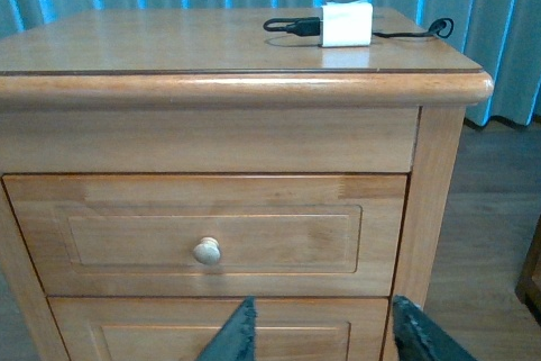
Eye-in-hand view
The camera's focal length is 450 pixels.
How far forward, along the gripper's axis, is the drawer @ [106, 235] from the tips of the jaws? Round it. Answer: 29 cm.
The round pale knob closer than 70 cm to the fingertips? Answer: Yep.
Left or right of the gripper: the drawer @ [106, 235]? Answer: Left.
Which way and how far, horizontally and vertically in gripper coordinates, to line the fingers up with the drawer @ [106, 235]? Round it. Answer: Left by 18 cm, down by 18 cm.
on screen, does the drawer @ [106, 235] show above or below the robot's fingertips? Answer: Above.
